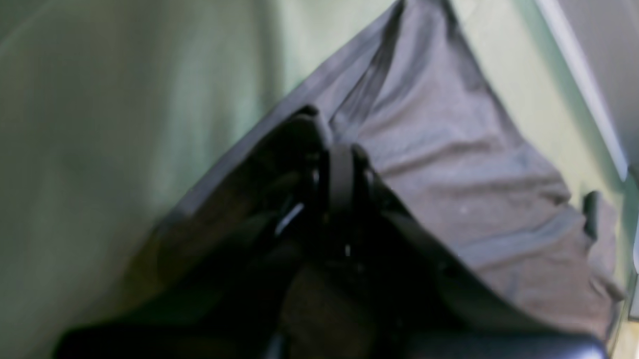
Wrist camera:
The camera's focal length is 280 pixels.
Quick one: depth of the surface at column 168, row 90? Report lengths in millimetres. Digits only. 185
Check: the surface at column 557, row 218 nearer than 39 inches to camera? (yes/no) Yes.
